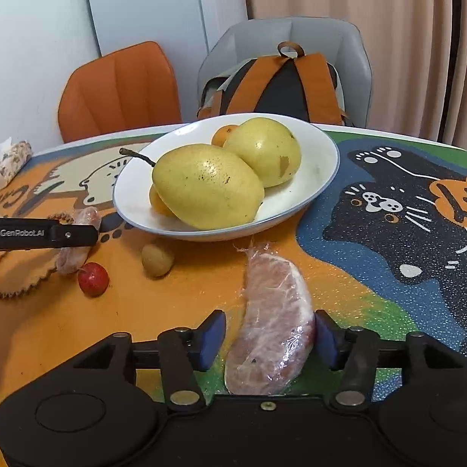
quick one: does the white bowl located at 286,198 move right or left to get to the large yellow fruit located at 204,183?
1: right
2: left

2: left

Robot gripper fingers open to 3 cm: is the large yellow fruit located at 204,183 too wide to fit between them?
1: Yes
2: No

1: Yes

